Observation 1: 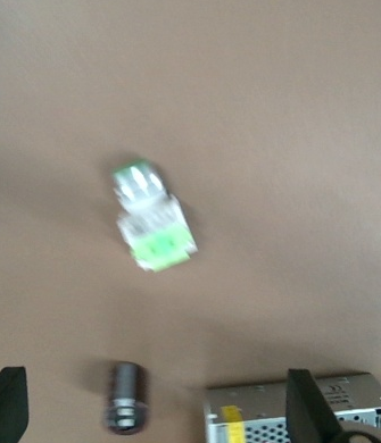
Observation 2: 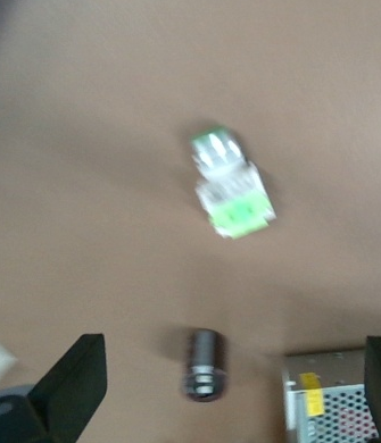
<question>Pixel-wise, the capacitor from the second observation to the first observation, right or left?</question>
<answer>left</answer>
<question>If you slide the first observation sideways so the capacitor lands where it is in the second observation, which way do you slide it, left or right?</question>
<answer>right</answer>
